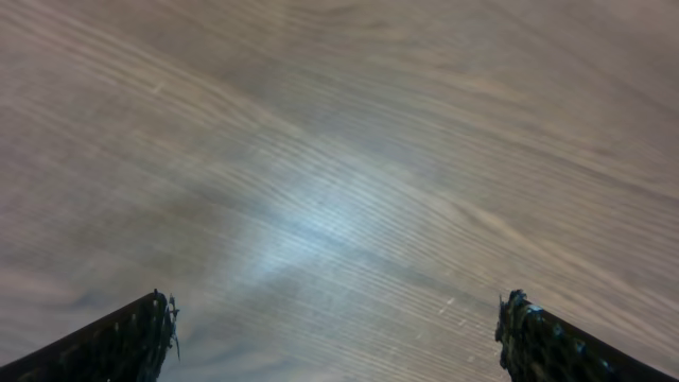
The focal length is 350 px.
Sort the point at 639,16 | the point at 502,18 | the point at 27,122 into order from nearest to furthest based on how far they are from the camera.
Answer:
1. the point at 27,122
2. the point at 502,18
3. the point at 639,16

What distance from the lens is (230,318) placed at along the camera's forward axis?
0.231m

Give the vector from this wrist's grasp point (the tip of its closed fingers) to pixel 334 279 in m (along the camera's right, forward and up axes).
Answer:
(-0.003, 0.160, -0.031)

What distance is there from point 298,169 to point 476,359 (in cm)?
21.0

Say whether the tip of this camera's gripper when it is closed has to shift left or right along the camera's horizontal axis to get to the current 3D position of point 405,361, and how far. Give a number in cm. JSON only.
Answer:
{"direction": "right", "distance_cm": 5.1}

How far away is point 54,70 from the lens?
22.4cm

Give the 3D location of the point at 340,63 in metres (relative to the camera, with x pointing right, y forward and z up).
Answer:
(0.000, 0.285, 0.107)

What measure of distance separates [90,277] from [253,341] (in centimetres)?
10.9

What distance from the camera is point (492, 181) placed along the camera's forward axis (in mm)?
311

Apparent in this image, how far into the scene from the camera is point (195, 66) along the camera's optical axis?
0.822 feet

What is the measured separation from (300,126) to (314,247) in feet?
0.305

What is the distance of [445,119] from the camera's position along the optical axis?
0.307 m

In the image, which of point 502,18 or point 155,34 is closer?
point 155,34

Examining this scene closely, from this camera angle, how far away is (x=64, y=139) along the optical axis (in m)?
0.219

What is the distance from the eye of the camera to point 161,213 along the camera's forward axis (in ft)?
0.751

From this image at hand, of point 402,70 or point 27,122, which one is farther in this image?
point 402,70

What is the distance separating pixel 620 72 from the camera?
1.262ft

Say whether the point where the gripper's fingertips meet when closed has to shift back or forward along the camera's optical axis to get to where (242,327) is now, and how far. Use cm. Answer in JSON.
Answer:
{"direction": "forward", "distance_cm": 13.7}

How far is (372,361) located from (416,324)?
4.4 centimetres

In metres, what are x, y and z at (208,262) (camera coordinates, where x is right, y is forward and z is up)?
(-0.089, 0.233, -0.048)

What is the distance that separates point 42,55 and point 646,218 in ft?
1.799

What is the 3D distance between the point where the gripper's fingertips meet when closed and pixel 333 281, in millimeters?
163

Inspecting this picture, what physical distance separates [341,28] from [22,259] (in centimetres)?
27.5

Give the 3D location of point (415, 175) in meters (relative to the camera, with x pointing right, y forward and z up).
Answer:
(0.062, 0.289, 0.014)

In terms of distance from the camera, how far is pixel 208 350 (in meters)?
0.224

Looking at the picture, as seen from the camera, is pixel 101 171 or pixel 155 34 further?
pixel 155 34

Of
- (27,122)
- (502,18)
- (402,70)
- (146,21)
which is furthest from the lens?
(502,18)
